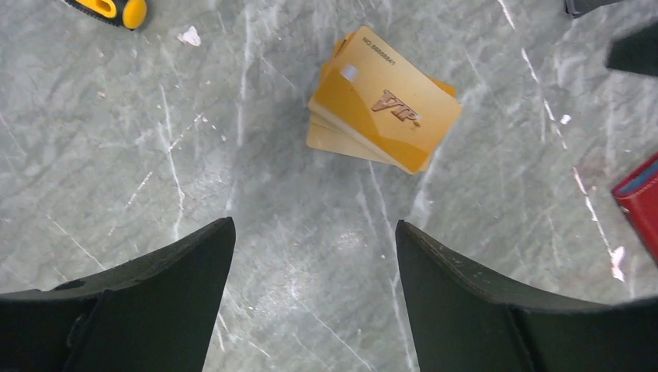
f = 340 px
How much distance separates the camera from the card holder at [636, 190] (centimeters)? Its depth is about 24.4 centimetres.
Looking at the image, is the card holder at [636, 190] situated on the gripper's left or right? Right for the card holder at [636, 190].
